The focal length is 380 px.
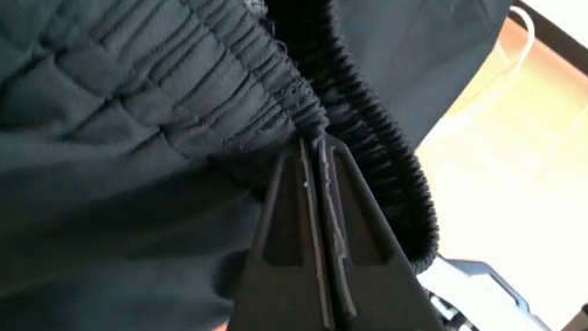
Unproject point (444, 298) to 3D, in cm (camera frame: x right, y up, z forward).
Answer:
(35.2, -31.3, 90.0)

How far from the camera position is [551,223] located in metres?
1.263

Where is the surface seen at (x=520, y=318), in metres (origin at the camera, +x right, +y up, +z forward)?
(0.512, -0.347, 0.870)

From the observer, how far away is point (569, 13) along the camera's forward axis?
4.222ft

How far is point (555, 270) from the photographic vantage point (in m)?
1.224

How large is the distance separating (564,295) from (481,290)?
0.521 m

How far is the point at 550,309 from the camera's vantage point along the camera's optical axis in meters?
1.192

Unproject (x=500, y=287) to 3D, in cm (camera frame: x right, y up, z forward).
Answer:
(49.2, -29.0, 91.7)

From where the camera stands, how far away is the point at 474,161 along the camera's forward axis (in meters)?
1.327

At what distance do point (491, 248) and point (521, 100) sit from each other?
54.9 cm

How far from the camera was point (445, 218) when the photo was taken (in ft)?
4.163

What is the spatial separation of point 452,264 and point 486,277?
92 mm

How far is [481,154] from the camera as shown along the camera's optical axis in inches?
52.48

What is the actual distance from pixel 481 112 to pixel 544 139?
229 mm

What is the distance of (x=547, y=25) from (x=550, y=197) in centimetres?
60.3

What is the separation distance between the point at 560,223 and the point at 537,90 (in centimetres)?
47.8

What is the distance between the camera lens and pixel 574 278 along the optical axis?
47.75 inches

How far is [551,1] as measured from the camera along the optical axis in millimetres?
1301
